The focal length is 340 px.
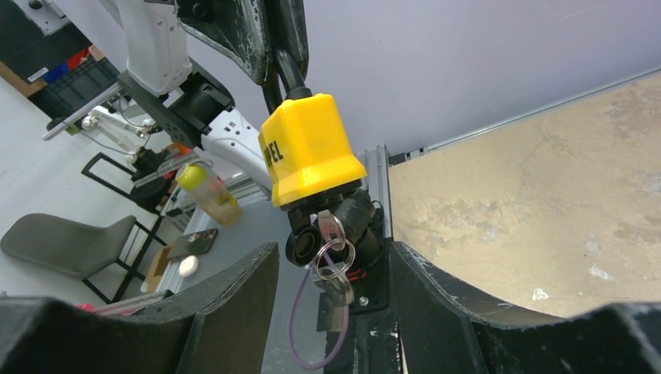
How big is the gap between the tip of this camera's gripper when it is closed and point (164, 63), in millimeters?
354

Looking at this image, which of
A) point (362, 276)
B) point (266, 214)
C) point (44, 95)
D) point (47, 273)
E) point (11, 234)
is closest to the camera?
point (362, 276)

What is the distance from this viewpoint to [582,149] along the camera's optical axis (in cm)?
51.7

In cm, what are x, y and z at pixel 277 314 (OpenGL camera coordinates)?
(-10.0, -20.9, -57.5)

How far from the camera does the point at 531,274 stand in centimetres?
42.8

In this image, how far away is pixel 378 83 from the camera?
0.673 metres

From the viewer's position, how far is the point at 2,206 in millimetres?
1971

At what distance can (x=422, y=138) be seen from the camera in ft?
2.453

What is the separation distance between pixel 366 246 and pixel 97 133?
4.607ft

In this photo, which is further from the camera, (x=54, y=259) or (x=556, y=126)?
(x=54, y=259)

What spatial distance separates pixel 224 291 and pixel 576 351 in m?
0.074

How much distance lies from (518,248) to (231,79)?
23.54 inches

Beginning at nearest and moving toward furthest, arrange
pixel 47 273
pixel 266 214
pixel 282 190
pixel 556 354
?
pixel 556 354 < pixel 282 190 < pixel 266 214 < pixel 47 273

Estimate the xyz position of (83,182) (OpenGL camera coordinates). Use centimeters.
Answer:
(-179.6, 6.4, -236.8)

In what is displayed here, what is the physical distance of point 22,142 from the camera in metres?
2.142

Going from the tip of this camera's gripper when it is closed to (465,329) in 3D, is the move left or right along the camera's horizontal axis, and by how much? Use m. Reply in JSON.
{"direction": "right", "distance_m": 0.025}

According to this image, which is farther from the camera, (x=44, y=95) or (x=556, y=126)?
(x=44, y=95)

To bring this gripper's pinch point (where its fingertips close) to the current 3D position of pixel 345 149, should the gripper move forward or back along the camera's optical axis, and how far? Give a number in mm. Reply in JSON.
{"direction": "back", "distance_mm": 30}

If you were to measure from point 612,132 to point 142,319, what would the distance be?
658 mm

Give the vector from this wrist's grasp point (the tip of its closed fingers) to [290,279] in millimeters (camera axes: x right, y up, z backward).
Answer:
(-83, -134, -470)

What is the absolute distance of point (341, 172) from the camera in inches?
4.41

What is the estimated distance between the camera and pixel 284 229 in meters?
0.732

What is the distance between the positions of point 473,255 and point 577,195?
0.547 ft

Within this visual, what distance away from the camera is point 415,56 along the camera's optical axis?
63.0 centimetres

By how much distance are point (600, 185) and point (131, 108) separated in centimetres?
128.0

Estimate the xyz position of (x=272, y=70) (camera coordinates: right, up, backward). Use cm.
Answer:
(-2.5, 4.7, -13.0)
